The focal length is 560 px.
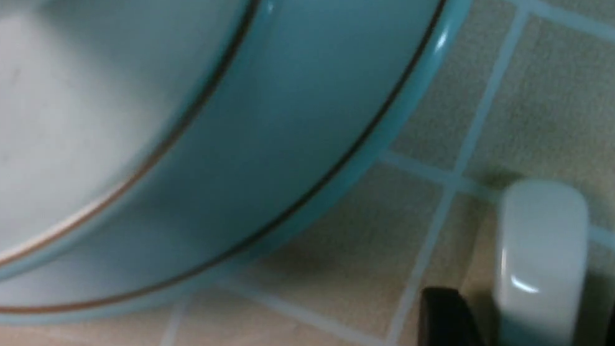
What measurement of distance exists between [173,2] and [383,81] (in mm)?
47

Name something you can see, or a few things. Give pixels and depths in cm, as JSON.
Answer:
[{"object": "spoon handle", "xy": [540, 248], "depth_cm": 11.6}]

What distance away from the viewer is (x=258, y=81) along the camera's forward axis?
11.3cm

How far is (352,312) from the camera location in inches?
5.11

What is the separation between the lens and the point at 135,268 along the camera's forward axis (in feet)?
0.385

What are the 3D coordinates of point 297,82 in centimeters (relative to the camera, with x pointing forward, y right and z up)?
(11.2, -0.2, 1.8)

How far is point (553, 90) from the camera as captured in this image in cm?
12.2

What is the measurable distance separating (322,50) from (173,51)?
0.031 m

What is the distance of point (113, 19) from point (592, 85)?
0.336 ft

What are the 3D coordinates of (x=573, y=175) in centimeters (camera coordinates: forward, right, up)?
(12.3, 5.9, 0.0)

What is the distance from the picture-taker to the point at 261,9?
0.363ft

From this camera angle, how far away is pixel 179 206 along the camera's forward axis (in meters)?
0.116

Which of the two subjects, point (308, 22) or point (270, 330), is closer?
point (308, 22)

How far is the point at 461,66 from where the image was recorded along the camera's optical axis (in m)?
0.123

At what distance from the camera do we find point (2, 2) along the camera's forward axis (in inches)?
4.63

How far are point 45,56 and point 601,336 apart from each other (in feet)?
0.441

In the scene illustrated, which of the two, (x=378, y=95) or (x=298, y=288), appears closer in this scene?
(x=378, y=95)
